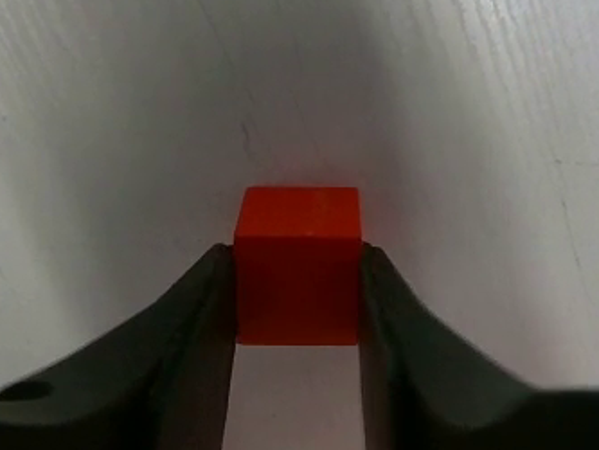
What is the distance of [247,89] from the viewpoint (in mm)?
148

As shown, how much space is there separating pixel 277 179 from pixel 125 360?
76 millimetres

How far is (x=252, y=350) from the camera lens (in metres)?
0.177

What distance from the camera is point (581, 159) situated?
15.2cm

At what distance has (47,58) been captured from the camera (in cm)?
14.7

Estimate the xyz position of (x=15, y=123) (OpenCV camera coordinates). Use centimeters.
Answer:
(-6.1, -2.2, 15.3)

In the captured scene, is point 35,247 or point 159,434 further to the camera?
point 35,247

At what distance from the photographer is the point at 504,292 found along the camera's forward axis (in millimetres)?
167

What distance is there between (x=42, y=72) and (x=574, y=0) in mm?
111

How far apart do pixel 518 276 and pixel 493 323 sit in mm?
14

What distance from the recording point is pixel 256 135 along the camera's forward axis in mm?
153

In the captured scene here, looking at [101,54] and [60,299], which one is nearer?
[101,54]

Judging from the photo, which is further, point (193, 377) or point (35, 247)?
point (35, 247)

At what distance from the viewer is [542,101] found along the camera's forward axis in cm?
14.7

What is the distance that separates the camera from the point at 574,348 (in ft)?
0.569

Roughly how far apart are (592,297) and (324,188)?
0.233 feet

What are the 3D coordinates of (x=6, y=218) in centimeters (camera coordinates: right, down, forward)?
(-6.7, -0.2, 16.3)

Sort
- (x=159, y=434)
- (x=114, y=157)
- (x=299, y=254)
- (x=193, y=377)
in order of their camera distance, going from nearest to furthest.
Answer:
(x=159, y=434), (x=193, y=377), (x=299, y=254), (x=114, y=157)

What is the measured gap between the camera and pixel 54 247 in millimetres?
166

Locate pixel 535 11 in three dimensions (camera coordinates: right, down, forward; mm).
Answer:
(48, -44, 139)

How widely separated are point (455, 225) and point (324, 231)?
3.9cm

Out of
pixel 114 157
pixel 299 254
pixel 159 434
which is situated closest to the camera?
pixel 159 434
